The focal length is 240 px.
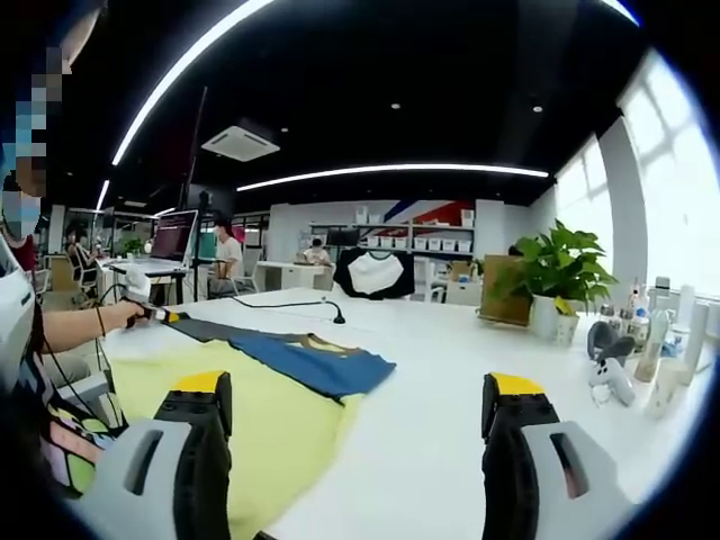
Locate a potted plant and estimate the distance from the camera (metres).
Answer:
(551, 270), 0.512 metres

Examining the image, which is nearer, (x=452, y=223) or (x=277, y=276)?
(x=277, y=276)

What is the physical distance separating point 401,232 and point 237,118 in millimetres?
4089

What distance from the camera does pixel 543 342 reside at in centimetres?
49.9

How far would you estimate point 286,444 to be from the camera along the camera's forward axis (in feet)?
0.62

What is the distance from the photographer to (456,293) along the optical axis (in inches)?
110.05

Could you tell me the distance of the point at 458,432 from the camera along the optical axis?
0.709 feet

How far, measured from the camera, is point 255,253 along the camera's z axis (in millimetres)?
2633

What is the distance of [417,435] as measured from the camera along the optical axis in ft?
0.72

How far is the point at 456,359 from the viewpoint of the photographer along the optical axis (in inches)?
17.59

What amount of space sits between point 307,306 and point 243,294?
72.48 inches

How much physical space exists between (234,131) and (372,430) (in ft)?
10.94

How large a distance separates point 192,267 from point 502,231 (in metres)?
5.46

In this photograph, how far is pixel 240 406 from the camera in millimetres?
240

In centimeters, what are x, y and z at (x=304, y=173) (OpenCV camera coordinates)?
(-104.9, -189.4, 435.5)

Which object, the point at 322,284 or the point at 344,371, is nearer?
the point at 344,371

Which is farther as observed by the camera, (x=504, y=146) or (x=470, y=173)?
(x=470, y=173)

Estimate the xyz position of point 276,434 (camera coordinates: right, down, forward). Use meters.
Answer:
(-0.089, 0.181, 0.203)
